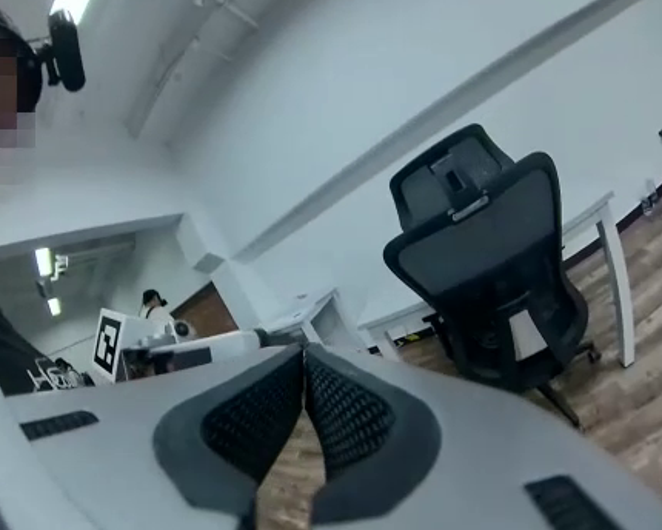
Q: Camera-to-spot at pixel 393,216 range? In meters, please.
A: 1.62 meters.
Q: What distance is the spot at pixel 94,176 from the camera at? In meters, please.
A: 1.25 meters.
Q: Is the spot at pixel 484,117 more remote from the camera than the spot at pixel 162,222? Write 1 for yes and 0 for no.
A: 0
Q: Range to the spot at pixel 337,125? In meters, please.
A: 1.39 meters.
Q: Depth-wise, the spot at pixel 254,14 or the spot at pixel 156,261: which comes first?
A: The spot at pixel 254,14.
